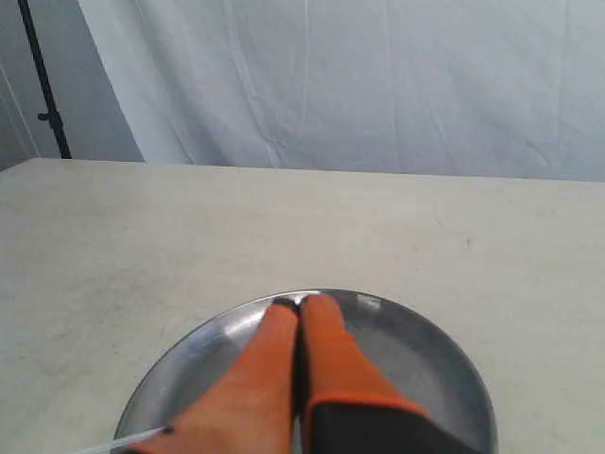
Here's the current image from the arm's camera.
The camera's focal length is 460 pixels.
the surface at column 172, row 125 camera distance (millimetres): 1072
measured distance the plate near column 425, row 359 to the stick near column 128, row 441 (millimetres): 227
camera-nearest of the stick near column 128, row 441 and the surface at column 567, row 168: stick near column 128, row 441
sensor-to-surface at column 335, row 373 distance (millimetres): 80
